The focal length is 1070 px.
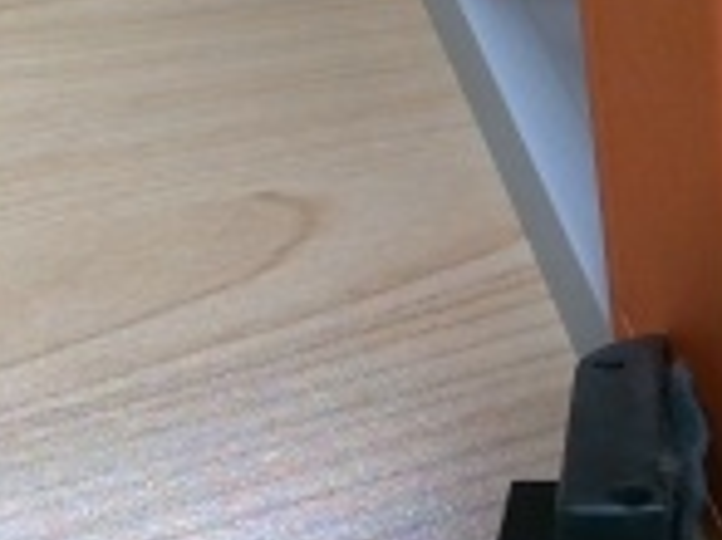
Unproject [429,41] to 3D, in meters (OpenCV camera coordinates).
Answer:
(0.011, -0.034, 0.165)

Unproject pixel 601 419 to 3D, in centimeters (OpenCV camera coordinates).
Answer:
(1.8, 1.1, 7.7)

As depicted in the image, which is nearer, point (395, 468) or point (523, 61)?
point (395, 468)

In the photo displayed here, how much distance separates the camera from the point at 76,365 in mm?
130

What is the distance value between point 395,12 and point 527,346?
2.53 inches

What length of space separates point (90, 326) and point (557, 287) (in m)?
0.054

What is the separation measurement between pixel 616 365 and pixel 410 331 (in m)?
0.048

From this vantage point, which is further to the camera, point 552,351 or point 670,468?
point 552,351

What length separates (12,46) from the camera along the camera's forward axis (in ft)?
0.540

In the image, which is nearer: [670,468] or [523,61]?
[670,468]

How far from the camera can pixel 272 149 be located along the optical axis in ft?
0.496

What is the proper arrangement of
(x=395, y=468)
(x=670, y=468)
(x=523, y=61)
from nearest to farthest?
(x=670, y=468) < (x=395, y=468) < (x=523, y=61)

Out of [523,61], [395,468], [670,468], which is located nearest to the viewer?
[670,468]

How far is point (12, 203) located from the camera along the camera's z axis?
5.76 inches

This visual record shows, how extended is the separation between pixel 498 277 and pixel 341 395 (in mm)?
26

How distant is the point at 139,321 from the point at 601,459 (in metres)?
0.075

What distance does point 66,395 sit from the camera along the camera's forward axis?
0.128 meters

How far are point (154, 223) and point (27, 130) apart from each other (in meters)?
0.024

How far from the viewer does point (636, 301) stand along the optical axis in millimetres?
93

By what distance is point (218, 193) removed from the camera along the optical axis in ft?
0.481

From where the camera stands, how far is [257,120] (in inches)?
6.09

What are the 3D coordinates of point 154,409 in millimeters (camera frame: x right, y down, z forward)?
(-22, 16, 126)

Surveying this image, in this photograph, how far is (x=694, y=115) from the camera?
7.5 centimetres
